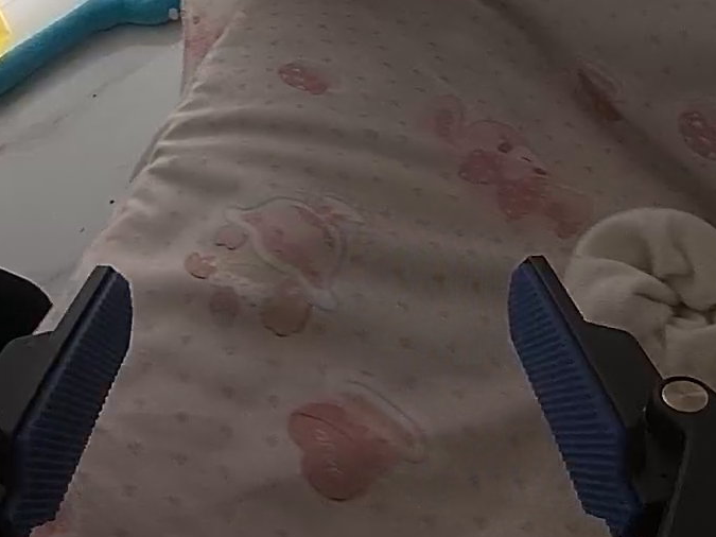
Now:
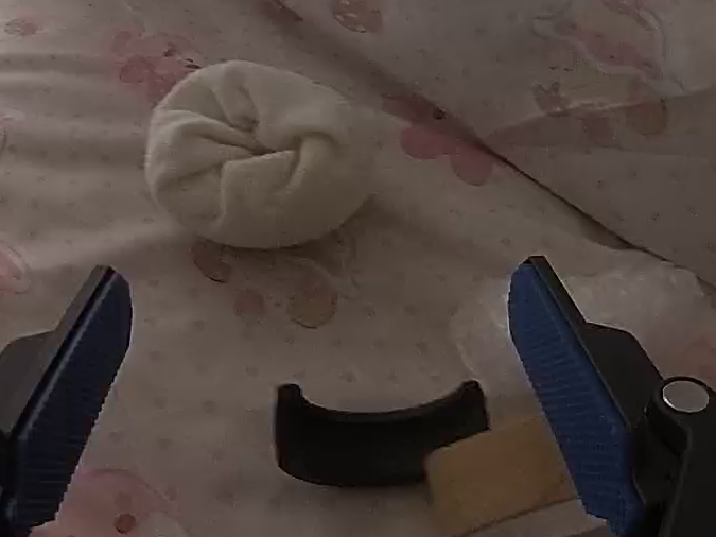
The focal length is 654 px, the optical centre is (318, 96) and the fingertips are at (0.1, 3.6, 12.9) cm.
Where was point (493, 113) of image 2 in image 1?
out of view
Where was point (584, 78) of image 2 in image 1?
out of view
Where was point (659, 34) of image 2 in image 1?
out of view
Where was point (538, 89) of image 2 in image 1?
out of view
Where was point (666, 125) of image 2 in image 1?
out of view
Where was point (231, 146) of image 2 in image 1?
[661, 305]
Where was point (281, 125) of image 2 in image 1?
out of view
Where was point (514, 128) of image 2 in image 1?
out of view
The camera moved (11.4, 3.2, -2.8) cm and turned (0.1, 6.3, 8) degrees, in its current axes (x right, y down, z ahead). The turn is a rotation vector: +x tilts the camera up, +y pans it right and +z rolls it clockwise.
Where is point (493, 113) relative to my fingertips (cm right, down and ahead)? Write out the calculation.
Same point in image 1: out of view, so can't triangulate
Depth by eye: about 23.0 cm
Right of the camera = (x - centre x) * depth / focal length = (493 - 318) * 23.0 / 654 = 6.2 cm
Down from the camera = (y - centre y) * depth / focal length = (113 - 96) * 23.0 / 654 = 0.6 cm
Offset = (right, down, depth) - fingertips = (6.2, 0.6, 23.0) - (0.1, 3.6, 12.9) = (6.1, -3.0, 10.1) cm
Between the fingers? no
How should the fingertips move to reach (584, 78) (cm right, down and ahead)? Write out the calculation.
Same point in image 1: out of view, so can't triangulate
Depth by eye: about 20.2 cm
Right of the camera: about 8.8 cm
Down from the camera: about -0.6 cm
Offset = (right, down, depth) - fingertips = (8.8, -0.6, 20.2) - (0.1, 3.6, 12.9) = (8.7, -4.2, 7.3) cm
Between the fingers? no
